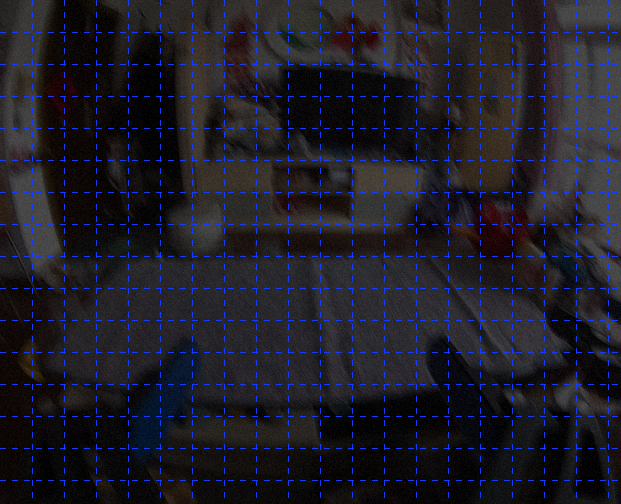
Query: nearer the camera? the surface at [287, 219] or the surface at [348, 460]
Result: surface at [348, 460]
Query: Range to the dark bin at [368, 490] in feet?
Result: 1.4
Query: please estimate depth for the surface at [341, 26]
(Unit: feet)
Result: 5.3
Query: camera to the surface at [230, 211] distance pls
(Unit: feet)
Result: 5.7
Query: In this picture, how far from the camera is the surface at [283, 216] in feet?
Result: 5.9
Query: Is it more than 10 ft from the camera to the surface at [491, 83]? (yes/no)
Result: no
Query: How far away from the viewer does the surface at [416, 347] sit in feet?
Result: 1.3
